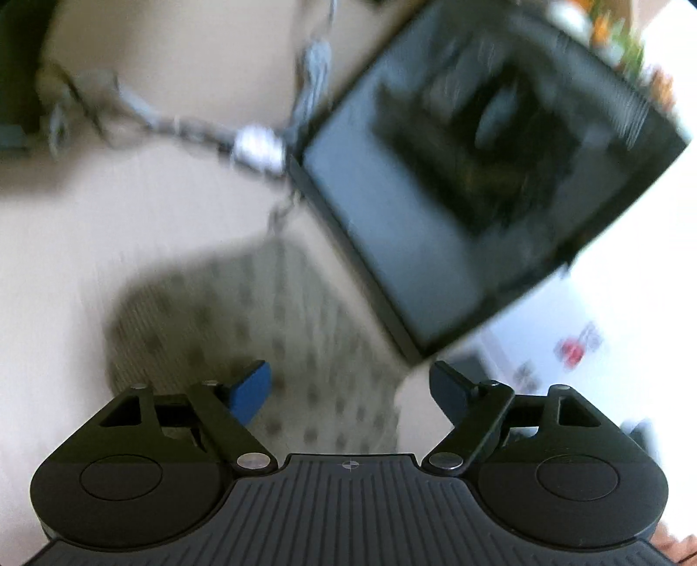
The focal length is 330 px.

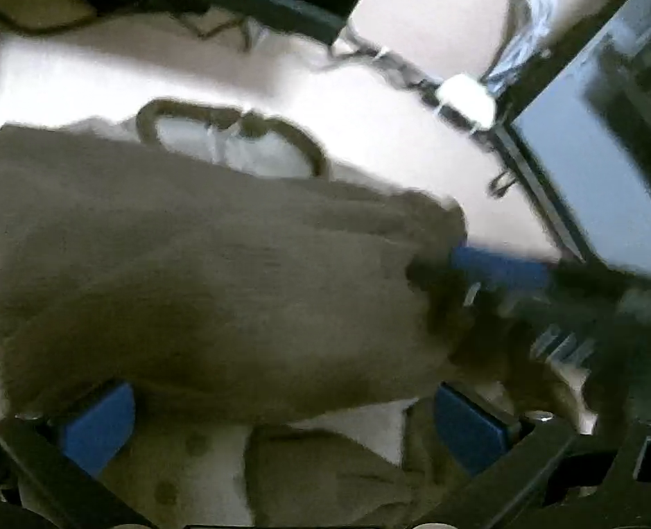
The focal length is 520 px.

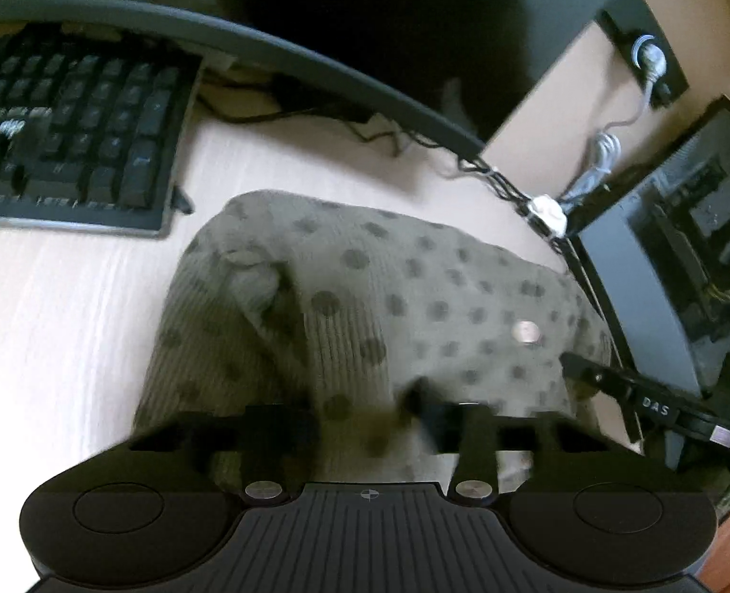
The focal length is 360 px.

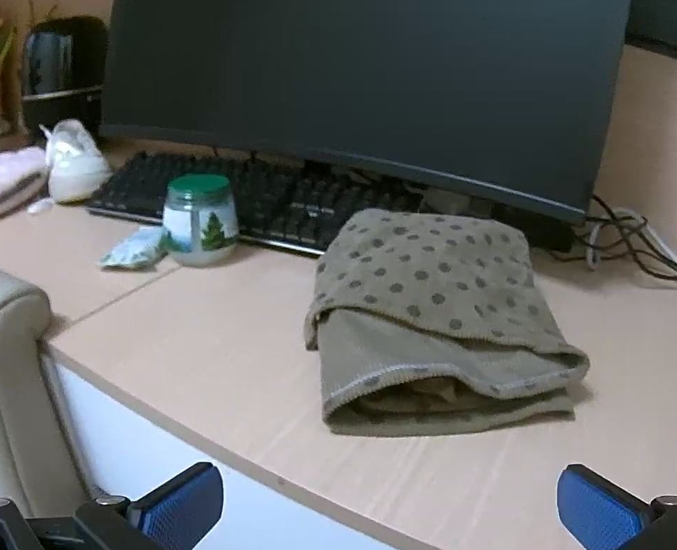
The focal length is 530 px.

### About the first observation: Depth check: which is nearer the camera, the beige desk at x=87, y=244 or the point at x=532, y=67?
The beige desk at x=87, y=244

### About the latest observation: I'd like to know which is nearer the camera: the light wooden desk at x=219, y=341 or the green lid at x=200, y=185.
The light wooden desk

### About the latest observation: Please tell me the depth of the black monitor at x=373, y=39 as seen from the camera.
Approximately 21.9 inches

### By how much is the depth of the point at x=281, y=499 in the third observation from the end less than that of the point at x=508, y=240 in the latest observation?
10.9 inches

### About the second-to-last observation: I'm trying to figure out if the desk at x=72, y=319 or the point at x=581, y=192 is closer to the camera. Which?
The desk at x=72, y=319

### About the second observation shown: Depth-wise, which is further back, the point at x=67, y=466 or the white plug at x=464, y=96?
The white plug at x=464, y=96

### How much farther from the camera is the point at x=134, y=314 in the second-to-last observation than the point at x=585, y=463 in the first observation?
4.9 inches

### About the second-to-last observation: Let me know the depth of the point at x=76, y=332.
Approximately 5.6 inches

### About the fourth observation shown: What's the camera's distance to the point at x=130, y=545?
Approximately 2.9 inches

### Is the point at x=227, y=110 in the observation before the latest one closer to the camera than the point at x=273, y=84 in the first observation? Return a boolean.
True

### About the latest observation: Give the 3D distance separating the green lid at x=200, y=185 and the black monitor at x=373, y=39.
Approximately 10.2 inches

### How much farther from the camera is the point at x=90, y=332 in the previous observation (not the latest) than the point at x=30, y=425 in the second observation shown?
2.5 inches

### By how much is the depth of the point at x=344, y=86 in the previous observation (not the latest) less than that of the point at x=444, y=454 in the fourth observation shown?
4.8 inches

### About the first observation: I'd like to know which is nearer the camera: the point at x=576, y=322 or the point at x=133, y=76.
The point at x=133, y=76

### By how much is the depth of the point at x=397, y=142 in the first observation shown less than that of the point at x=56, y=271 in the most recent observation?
8.2 inches

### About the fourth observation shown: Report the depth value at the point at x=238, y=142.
Approximately 27.6 inches

